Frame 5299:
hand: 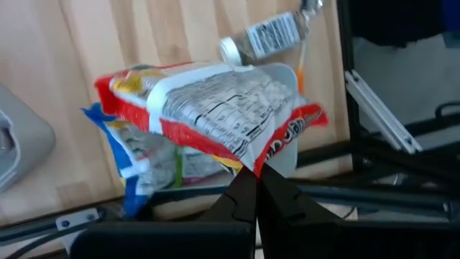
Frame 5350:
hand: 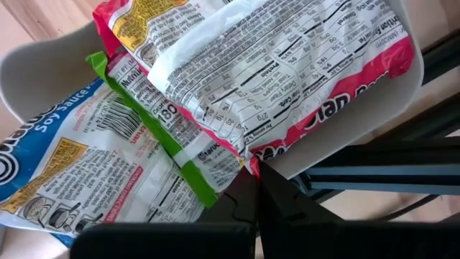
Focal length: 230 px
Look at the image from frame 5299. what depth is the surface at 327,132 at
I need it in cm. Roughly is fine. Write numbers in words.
thirty-eight centimetres
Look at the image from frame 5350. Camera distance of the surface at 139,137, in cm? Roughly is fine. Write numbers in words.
twelve centimetres
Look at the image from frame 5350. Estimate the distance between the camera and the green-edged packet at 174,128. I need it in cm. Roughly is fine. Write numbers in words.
twelve centimetres
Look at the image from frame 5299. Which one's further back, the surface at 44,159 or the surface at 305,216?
the surface at 44,159
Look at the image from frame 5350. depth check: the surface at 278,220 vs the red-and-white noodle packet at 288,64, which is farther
the red-and-white noodle packet at 288,64
